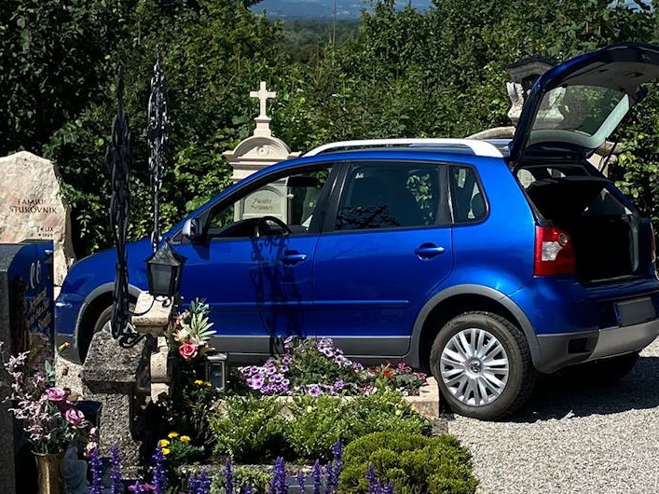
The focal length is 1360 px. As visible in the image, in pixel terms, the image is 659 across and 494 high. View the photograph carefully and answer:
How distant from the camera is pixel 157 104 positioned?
6981mm

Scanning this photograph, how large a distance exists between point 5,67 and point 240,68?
35.0 ft

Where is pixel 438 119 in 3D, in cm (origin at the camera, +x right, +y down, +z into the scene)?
(123, -143, 1529)

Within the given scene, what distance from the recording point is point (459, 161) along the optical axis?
840 cm

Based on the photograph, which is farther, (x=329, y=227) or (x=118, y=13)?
(x=118, y=13)

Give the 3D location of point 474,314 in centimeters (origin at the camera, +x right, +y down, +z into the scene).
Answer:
(89, 41, 831)

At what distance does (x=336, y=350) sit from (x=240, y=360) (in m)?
1.12

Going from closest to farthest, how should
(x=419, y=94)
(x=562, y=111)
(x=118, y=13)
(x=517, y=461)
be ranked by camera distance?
(x=517, y=461) < (x=562, y=111) < (x=118, y=13) < (x=419, y=94)

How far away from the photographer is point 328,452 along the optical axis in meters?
6.68

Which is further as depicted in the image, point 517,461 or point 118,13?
point 118,13

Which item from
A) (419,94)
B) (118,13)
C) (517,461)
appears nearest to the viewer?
(517,461)

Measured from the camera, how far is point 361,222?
8.74m

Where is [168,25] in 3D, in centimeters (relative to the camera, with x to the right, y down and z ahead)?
(-280, -387, 2397)

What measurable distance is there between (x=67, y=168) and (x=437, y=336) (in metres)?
6.63

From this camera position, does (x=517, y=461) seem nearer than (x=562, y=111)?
Yes

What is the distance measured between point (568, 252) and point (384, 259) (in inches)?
46.0

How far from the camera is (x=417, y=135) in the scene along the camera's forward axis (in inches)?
591

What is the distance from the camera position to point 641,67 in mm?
8718

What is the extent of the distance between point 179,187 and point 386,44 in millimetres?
20703

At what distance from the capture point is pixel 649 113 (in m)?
12.5

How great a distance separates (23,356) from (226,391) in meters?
1.79

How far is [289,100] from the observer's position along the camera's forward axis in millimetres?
16195

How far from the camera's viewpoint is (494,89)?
15.2 meters
